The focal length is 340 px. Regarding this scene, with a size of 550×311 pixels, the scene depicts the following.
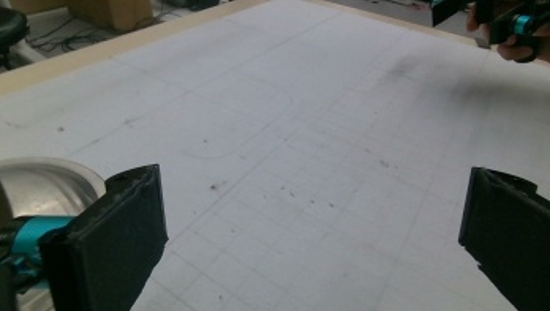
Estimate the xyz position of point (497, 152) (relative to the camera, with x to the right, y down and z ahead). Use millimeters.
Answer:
(212, -3, 323)

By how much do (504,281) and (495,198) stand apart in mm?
20

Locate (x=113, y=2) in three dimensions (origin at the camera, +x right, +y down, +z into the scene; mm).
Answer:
(-915, -866, 1944)

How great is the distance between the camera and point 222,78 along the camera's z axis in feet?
1.31

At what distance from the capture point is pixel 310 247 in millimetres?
221

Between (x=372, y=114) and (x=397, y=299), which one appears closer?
(x=397, y=299)

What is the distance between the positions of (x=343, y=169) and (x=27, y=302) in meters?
0.23

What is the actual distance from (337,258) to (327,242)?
0.51 inches

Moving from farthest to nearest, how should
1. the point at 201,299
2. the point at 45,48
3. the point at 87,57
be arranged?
the point at 45,48, the point at 87,57, the point at 201,299

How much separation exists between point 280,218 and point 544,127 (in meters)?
0.33

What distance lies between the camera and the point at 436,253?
22.4cm

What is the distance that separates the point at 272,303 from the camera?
0.19 m

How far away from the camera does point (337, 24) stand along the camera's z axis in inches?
22.69

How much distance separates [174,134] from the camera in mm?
305

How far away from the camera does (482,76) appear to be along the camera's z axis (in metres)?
0.46

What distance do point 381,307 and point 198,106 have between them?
246 mm

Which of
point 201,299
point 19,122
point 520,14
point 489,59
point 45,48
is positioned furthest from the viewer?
point 45,48

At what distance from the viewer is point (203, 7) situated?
2.34m

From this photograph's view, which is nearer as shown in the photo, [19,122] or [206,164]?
[206,164]

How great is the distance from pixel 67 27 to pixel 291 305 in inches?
95.86

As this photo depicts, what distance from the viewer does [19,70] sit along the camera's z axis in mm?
382

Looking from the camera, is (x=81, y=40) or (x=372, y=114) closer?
(x=372, y=114)

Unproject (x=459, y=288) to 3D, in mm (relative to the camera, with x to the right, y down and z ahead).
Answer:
(112, 81, 205)
